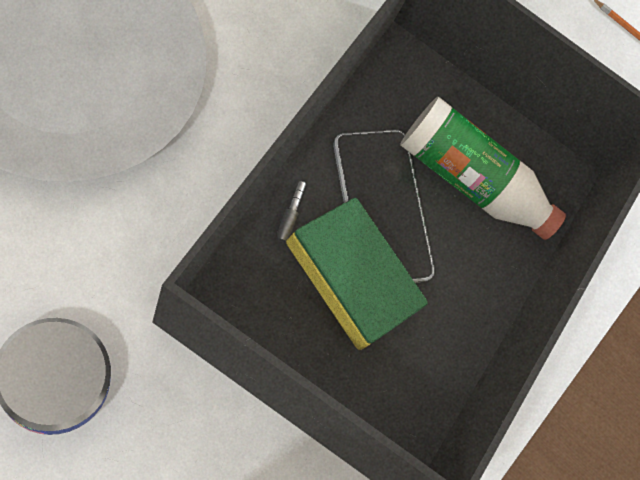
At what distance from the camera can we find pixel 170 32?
2.641 ft

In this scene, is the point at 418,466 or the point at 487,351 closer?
the point at 418,466

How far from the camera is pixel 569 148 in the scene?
2.877ft

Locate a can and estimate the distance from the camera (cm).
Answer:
(53, 376), 67.3 cm

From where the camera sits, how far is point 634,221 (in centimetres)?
87.3

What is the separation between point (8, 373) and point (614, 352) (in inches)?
48.64

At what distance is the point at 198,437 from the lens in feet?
2.35

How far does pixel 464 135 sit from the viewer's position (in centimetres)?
78.6

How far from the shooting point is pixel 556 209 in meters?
0.81

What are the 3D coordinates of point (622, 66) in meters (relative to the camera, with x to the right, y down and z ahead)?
(0.309, -0.177, 0.927)

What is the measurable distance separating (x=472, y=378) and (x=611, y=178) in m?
0.23

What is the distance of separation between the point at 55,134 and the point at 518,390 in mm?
429

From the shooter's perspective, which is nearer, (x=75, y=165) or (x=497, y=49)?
(x=75, y=165)

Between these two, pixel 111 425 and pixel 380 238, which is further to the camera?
pixel 380 238

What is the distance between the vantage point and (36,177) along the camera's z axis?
72.6 centimetres

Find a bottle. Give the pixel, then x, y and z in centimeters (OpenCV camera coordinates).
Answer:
(481,169), at (14.0, -6.1, 78.7)

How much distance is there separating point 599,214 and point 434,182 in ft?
0.49

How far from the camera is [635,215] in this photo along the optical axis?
34.47 inches

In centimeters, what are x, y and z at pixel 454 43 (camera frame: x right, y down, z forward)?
(12.6, -18.4, 85.1)
